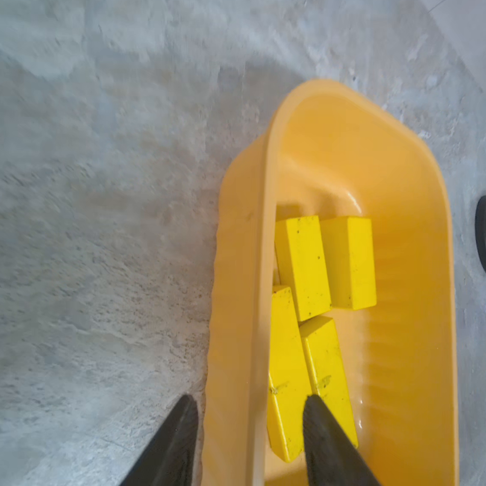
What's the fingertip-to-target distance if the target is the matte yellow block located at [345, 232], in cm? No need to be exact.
The separation between the fingertips and the matte yellow block located at [345, 232] measures 12 cm.
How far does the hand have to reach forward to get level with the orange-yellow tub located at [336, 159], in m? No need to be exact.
Counting only the direction the gripper points, the orange-yellow tub located at [336, 159] is ahead of the jaw tips by 0.14 m.
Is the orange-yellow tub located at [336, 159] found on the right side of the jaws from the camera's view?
Yes.
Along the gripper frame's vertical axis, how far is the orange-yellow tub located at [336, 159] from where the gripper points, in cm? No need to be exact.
The up/down move of the end effector in its own frame that lines it up with the orange-yellow tub located at [336, 159] is 5 cm up.
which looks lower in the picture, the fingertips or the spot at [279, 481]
The spot at [279, 481] is lower in the picture.
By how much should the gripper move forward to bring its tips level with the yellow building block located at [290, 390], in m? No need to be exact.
Counting only the direction the gripper points, the yellow building block located at [290, 390] is ahead of the jaw tips by 0.05 m.
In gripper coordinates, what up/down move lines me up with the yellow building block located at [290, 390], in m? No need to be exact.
The gripper's vertical error to the yellow building block located at [290, 390], expressed in its own frame, is 0.06 m down.
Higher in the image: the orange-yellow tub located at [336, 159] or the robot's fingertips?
The orange-yellow tub located at [336, 159] is higher in the image.
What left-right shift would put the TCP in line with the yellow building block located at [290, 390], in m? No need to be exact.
Relative to the jaws, the side-to-side position of the yellow building block located at [290, 390] is 0.02 m to the right.
